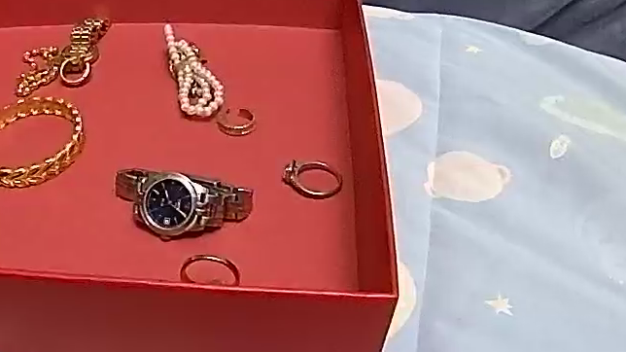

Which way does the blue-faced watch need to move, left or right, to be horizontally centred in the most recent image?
Right.
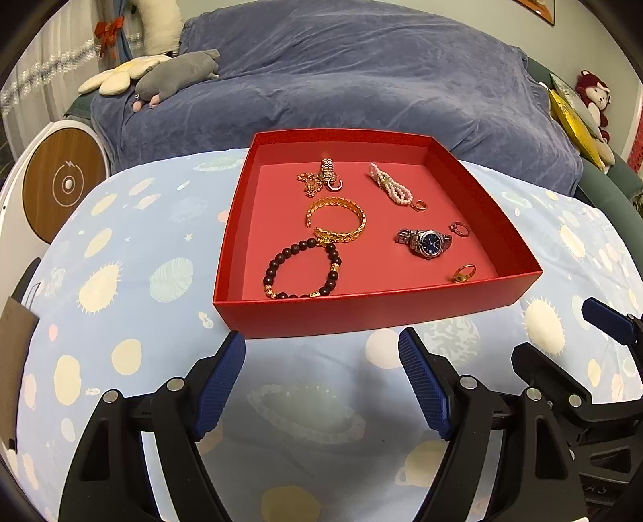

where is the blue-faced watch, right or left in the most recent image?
Right.
